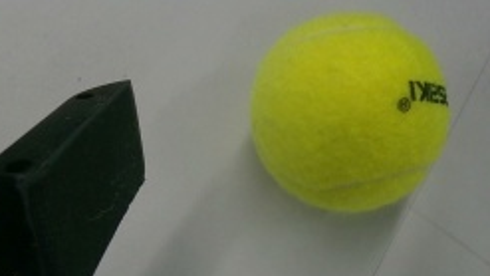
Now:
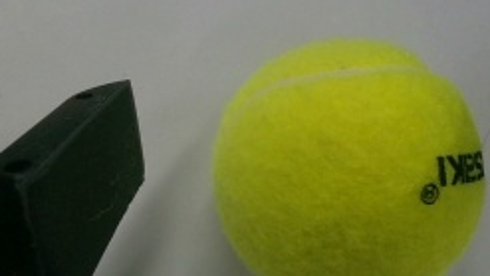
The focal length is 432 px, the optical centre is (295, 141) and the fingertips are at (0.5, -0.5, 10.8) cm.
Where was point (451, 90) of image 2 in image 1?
[421, 42]
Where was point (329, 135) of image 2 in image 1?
[334, 66]
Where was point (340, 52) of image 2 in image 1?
[341, 17]
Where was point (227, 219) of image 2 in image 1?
[263, 134]
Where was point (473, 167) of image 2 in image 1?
[436, 93]
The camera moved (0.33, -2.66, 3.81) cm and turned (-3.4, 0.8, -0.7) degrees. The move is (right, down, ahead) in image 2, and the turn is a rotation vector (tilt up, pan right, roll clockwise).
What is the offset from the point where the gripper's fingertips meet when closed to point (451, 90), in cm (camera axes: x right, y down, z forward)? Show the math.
In image 1: (421, 42)
Lens distortion: small
Corrected for the turn = (421, 42) rotated by (3.4, -0.8, 0.7) degrees = (418, 17)
Parallax in y = 17 - 90 = -73 px
Pixels from centre = 17 - 141 = -124 px
Depth = (focal length × move down - pixels from centre × move ahead) / parallax = (432 × (-2.66) - (-124) × 3.81) / (-73) = (-1149.12 - (-472.44)) / (-73) = -676.68 / (-73) = 9.3 cm
Right of the camera = (x - centre x) × depth / focal length = (451 - 295) × 9.3 / 432 = 3.4 cm
Down from the camera = (y - centre y) × depth / focal length = (90 - 141) × 9.3 / 432 = -1.1 cm
From the fingertips = (right, down, depth) - fingertips = (3.4, -1.1, 9.3) - (0.5, -0.5, 10.8) = (2.9, -0.6, -1.5) cm
Between the fingers? maybe
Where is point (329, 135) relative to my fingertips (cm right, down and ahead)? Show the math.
In image 1: (334, 66)
Lens distortion: small
Corrected for the turn = (334, 66) rotated by (3.4, -0.8, 0.7) degrees = (329, 40)
Parallax in y = 40 - 135 = -95 px
Pixels from centre = 40 - 141 = -101 px
Depth = (focal length × move down - pixels from centre × move ahead) / parallax = (432 × (-2.66) - (-101) × 3.81) / (-95) = (-1149.12 - (-384.81)) / (-95) = -764.31 / (-95) = 8.0 cm
Right of the camera = (x - centre x) × depth / focal length = (329 - 295) × 8.0 / 432 = 0.6 cm
Down from the camera = (y - centre y) × depth / focal length = (135 - 141) × 8.0 / 432 = -0.1 cm
From the fingertips = (right, down, depth) - fingertips = (0.6, -0.1, 8.0) - (0.5, -0.5, 10.8) = (0.1, 0.4, -2.8) cm
Between the fingers? maybe
